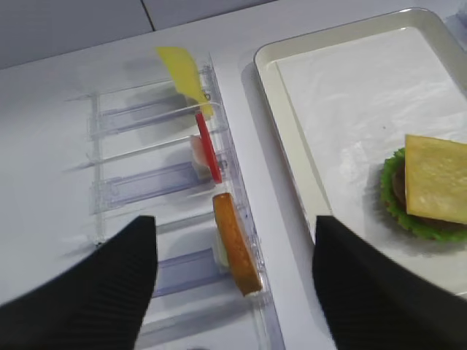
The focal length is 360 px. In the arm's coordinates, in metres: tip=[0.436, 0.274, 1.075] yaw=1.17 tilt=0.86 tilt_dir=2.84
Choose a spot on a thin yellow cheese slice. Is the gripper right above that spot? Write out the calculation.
Thin yellow cheese slice: pixel (435, 160)
Where the gripper would land: (263, 309)
Error right in the image: about 0.178 m
Error up in the image: about 0.131 m
Image right, in the arm's axes = (cos(yaw), sin(yaw)) = (cos(1.17), sin(1.17)) = (0.390, 0.921)
Image up, in the arm's axes = (-sin(yaw), cos(yaw)) = (-0.921, 0.390)
Move = error right * image right + error up * image up = 0.178 * (0.390, 0.921) + 0.131 * (-0.921, 0.390) = (-0.051, 0.215) m
Goal = tip + move = (0.436, 0.274) + (-0.051, 0.215) = (0.385, 0.489) m
Distance to move = sqrt((-0.051)^2 + 0.215^2) = 0.221 m
Lined up (within 0.02 m)? 0.221 >= 0.02, so no
